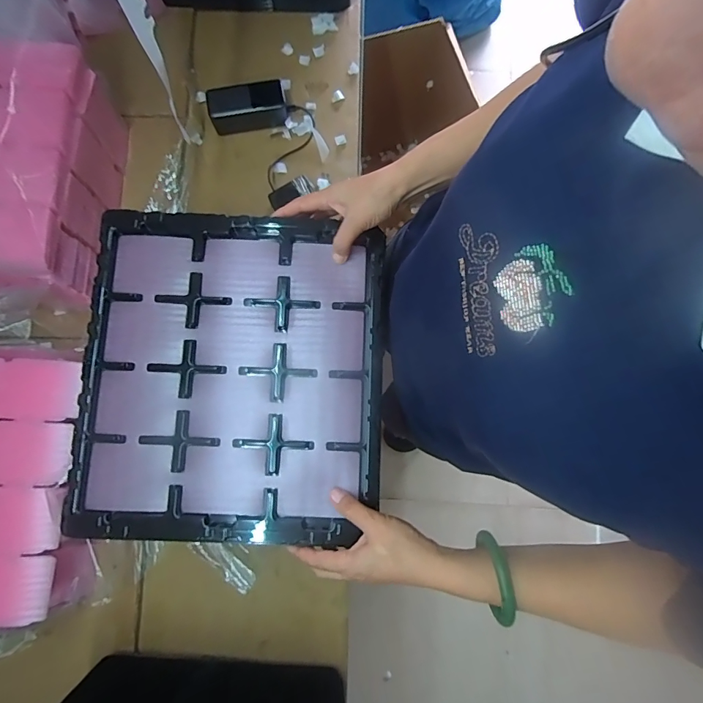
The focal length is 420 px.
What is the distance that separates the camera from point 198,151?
715 mm

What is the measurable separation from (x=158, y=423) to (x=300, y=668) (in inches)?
15.62

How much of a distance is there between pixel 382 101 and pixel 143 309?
3.427 feet

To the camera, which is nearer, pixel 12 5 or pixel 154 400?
pixel 154 400

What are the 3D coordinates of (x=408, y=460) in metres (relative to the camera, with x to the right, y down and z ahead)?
(0.177, 0.340, 1.315)

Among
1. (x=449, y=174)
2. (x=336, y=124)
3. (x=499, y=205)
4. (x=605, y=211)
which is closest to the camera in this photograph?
(x=605, y=211)

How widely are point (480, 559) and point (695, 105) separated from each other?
400mm

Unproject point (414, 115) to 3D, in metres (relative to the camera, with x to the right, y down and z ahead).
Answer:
(0.194, -0.724, 1.291)

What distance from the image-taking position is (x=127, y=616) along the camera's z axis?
61.2cm

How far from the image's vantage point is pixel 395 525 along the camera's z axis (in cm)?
41.1

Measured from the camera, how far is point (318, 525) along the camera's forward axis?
45.6 cm

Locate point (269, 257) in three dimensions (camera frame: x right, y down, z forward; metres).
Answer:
(-0.098, -0.112, 0.501)

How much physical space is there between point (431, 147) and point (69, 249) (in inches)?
19.40

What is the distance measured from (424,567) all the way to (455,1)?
5.197 ft

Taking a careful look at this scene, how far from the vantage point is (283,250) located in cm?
50.1

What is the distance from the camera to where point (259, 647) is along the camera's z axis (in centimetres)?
59.5

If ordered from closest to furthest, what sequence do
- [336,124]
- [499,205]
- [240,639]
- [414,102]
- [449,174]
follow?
[499,205]
[449,174]
[240,639]
[336,124]
[414,102]

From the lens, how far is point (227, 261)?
1.635 feet

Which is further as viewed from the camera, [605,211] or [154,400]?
[154,400]

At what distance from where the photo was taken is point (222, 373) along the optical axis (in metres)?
0.478

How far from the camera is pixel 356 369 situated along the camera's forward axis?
0.482 m

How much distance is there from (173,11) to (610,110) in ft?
2.645

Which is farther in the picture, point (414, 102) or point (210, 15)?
point (414, 102)
